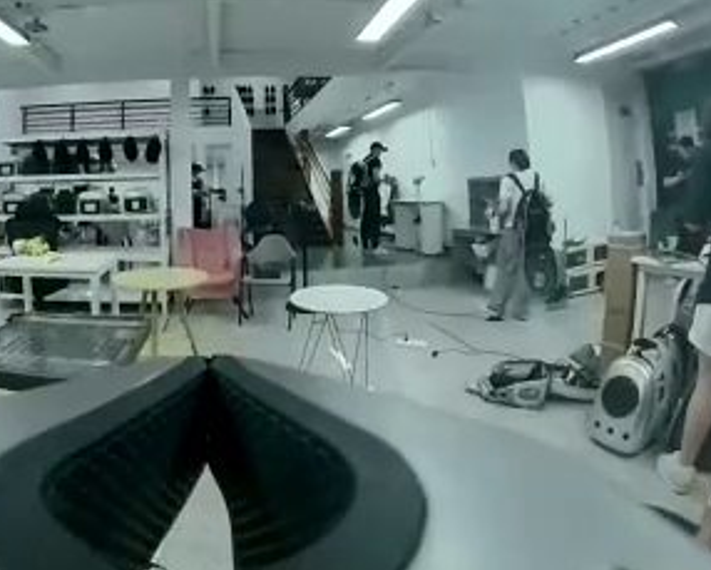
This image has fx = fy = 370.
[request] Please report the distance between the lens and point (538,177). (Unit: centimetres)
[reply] 327.6 cm
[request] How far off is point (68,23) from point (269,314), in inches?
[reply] 136.4 in
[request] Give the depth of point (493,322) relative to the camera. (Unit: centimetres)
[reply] 364.7 cm
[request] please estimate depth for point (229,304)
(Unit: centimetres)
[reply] 393.3 cm
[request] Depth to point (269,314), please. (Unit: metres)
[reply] 3.745 m
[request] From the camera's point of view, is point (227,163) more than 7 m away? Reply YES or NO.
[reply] NO
